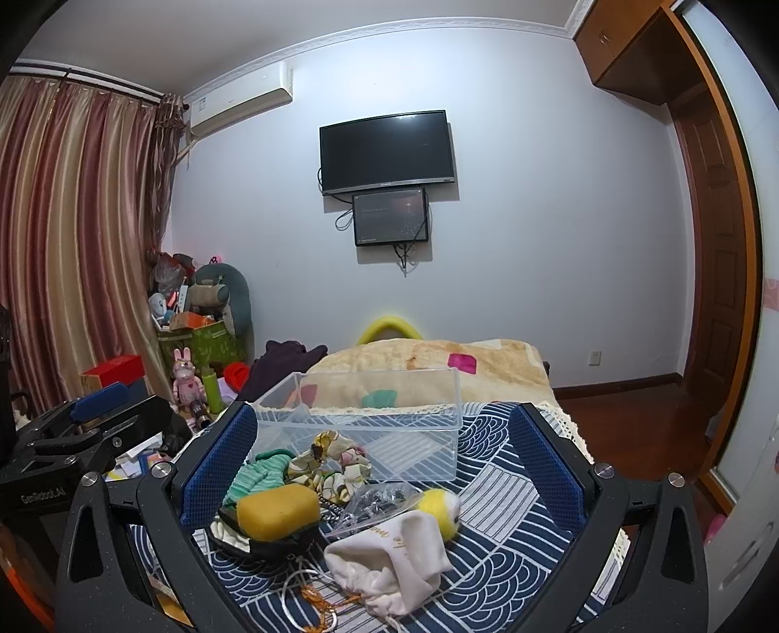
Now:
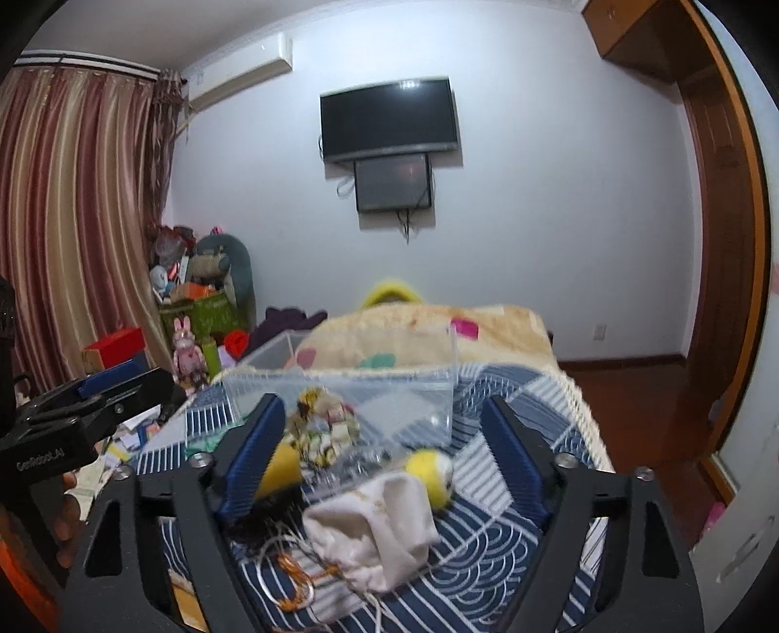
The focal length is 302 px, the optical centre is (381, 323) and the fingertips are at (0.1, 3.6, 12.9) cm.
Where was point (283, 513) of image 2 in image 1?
[304, 549]
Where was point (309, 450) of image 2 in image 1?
[323, 489]
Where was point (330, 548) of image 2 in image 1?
[352, 579]
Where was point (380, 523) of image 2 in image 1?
[400, 557]
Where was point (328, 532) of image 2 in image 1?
[349, 565]
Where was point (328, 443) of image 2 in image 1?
[342, 482]
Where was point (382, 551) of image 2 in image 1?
[402, 581]
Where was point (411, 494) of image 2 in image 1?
[426, 530]
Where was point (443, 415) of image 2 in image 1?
[449, 454]
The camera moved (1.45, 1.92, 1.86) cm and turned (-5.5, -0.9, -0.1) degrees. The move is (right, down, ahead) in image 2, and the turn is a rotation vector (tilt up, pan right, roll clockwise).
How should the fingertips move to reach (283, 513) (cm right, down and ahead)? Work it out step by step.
Same point in image 1: (304, 549)
Lens distortion: large, but it has little effect on this depth
With the camera's turn undone = (304, 549) rotated by (5.5, 0.9, 0.1) degrees = (313, 506)
Parallax in x = 313 − 283 = 30 px
Pixels from centre = 313 − 381 = -68 px
Depth = (focal length × move right − pixels from centre × move ahead) ÷ parallax = (302 × 1.45 − (-68) × 1.86) ÷ 30 = (437.9 − (-126.48)) ÷ 30 = 564.38 ÷ 30 = 18.8 cm
Right of the camera ≈ -7.5 cm
Down from the camera ≈ 14.5 cm
Offset = (right, down, depth) − fingertips = (-7.5, 14.5, 18.8) − (0.1, 3.6, 12.9) = (-7.6, 10.9, 5.9) cm
If I closed now, would that point be between the fingertips? no
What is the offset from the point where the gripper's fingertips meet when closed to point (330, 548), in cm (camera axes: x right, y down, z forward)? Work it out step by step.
Same point in image 1: (352, 579)
Lens distortion: too large to triangulate
Depth ≈ 15.1 cm
Right of the camera ≈ -3.2 cm
Down from the camera ≈ 14.4 cm
Offset = (right, down, depth) − fingertips = (-3.2, 14.4, 15.1) − (0.1, 3.6, 12.9) = (-3.3, 10.8, 2.2) cm
If I closed now, would that point be between the fingertips? no
